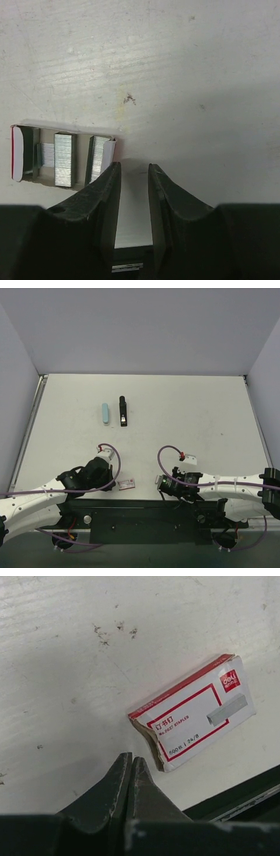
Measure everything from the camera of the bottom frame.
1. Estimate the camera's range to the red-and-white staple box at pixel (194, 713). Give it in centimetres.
The depth of the red-and-white staple box at pixel (194, 713) is 16.4 cm.
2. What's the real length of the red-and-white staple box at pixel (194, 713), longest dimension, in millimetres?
The object referred to as the red-and-white staple box at pixel (194, 713) is roughly 66 mm long.
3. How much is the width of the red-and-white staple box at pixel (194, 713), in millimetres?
The physical width of the red-and-white staple box at pixel (194, 713) comes out to 41 mm.
